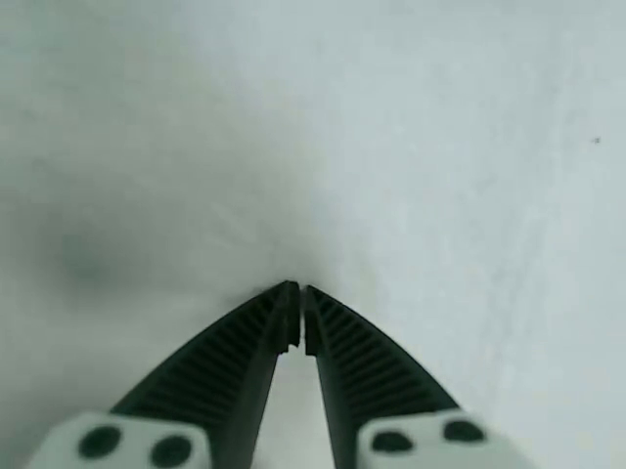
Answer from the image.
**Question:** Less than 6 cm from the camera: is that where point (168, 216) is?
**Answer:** no

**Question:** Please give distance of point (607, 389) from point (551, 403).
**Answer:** 1.6 cm

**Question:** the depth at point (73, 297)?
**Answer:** 12.5 cm

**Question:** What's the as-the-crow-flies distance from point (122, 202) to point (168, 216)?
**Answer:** 1.2 cm

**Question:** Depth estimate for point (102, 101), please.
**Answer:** 10.4 cm

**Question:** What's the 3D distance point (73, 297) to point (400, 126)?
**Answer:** 10.1 cm

